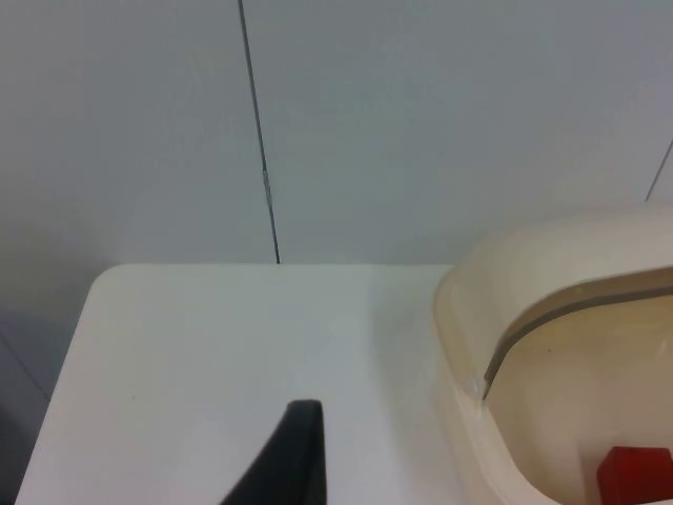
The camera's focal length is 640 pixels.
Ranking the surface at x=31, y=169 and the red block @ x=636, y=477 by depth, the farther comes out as the surface at x=31, y=169.
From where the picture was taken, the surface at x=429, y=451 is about 60 cm away.
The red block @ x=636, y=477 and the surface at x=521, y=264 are 21 cm apart.
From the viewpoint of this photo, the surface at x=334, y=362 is 67 cm away.
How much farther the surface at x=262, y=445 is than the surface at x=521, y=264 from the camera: 14 cm.
